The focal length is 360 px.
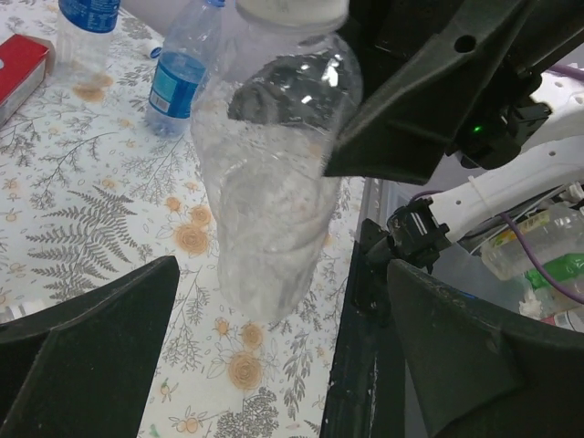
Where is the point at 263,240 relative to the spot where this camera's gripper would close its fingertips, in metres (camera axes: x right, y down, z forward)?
(-0.008, -0.010, 0.009)

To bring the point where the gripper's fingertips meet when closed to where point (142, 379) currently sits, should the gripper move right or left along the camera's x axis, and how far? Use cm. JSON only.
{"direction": "left", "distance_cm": 4.5}

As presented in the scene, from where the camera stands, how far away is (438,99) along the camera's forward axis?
0.16 m

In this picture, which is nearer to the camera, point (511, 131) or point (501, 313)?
point (501, 313)

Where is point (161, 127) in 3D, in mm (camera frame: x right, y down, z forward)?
(-178, -138, 518)

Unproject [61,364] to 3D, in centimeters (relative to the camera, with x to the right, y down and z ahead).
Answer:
(-4.7, 3.0, 7.4)

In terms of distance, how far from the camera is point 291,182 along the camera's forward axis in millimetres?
140

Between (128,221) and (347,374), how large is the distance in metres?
0.33

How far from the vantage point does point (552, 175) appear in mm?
421

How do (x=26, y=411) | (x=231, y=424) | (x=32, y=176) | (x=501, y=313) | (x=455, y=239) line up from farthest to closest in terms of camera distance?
(x=455, y=239)
(x=32, y=176)
(x=231, y=424)
(x=501, y=313)
(x=26, y=411)

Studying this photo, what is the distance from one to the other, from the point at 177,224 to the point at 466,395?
41.5cm

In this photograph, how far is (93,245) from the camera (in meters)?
0.39

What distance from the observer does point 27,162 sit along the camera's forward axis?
1.307 ft

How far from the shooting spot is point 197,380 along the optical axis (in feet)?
1.19

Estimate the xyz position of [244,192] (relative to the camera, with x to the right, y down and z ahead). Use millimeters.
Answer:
(-17, -12, 146)

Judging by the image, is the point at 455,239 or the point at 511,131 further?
the point at 455,239

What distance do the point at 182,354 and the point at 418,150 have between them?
313 mm

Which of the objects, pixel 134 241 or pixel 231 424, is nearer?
pixel 231 424

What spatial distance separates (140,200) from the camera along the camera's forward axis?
44.8 centimetres

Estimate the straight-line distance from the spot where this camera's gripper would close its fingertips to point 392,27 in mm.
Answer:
138

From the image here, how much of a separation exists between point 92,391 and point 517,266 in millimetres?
911

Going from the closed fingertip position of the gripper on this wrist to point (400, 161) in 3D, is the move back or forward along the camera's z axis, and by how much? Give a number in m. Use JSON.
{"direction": "forward", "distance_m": 0.018}

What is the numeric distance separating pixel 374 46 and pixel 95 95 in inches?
17.89

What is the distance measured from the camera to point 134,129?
0.51m

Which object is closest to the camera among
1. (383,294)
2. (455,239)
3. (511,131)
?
(511,131)

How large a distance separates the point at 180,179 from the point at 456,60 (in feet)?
1.37

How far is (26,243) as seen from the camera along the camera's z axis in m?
0.35
